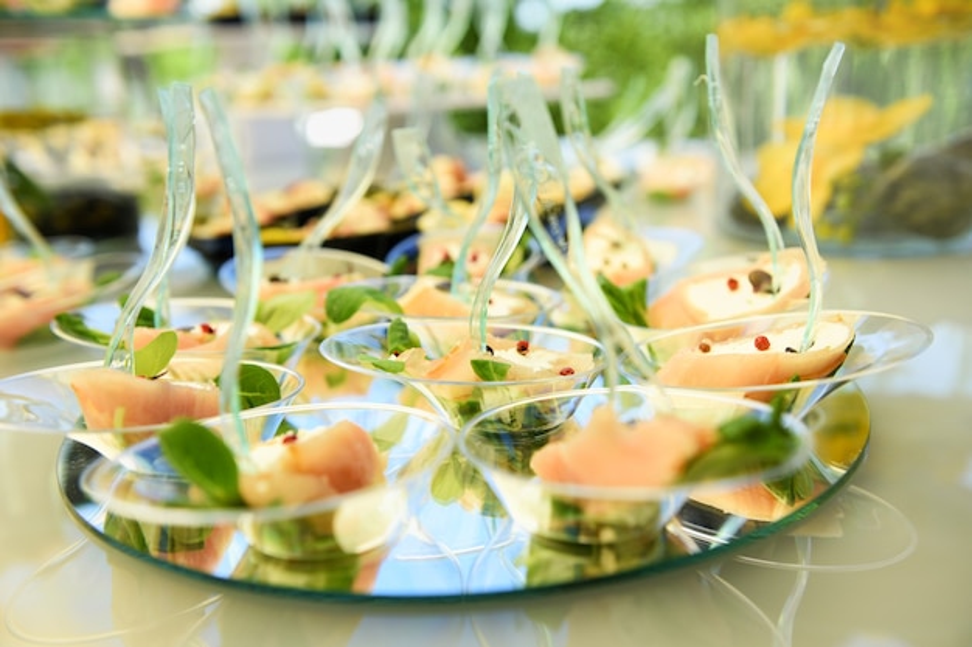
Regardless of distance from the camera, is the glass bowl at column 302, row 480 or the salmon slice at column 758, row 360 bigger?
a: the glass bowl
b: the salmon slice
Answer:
a
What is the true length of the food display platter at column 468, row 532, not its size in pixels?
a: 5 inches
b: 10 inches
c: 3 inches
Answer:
b
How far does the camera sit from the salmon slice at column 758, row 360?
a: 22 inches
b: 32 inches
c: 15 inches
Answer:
a
